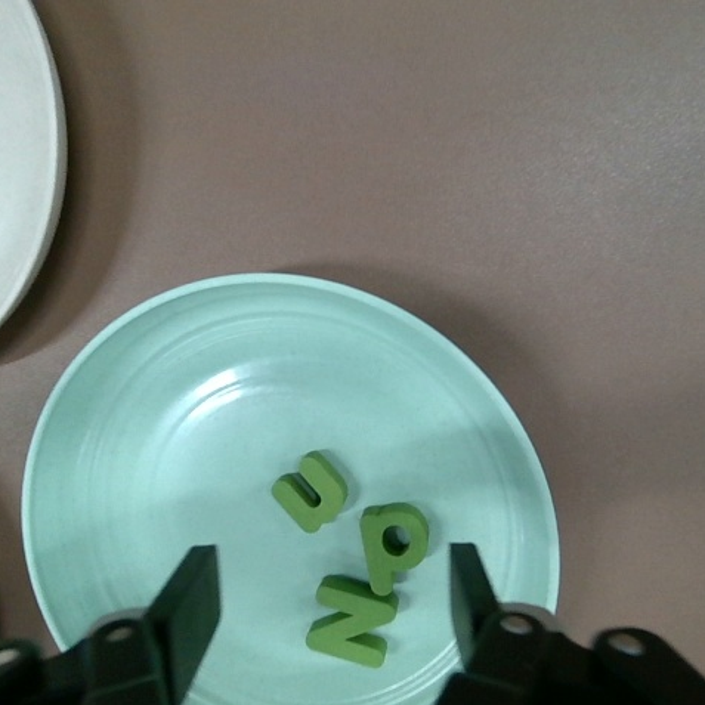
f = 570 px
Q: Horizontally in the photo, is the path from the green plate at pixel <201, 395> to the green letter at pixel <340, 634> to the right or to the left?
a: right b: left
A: a
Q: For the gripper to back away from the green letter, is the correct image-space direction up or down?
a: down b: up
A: b
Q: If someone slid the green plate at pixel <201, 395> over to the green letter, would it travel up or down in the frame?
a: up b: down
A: b
